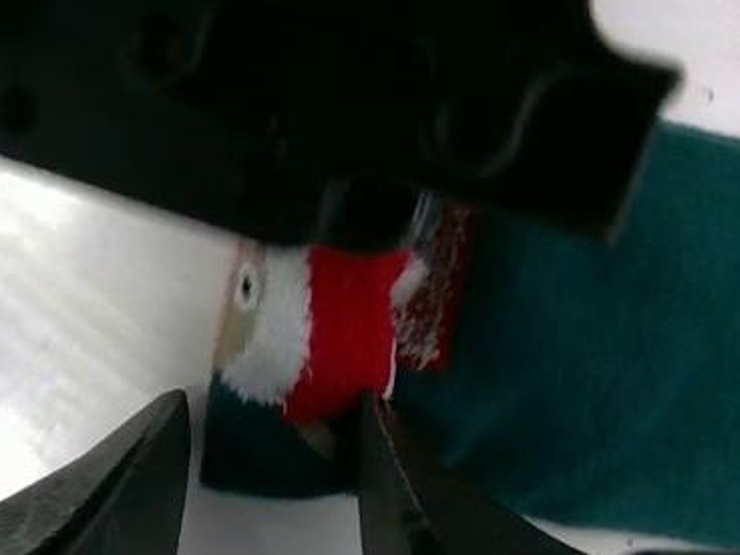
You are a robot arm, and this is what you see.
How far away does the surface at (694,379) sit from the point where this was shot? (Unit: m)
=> It's about 0.165 metres away.
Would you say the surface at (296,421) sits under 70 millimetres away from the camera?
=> No
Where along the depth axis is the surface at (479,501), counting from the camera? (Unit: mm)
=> Roughly 94 millimetres.
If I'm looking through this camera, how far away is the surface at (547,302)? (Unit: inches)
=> Approximately 6.2 inches.
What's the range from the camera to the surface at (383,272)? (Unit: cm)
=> It's roughly 13.8 centimetres from the lens.
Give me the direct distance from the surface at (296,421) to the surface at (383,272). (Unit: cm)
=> Roughly 3.0 centimetres.
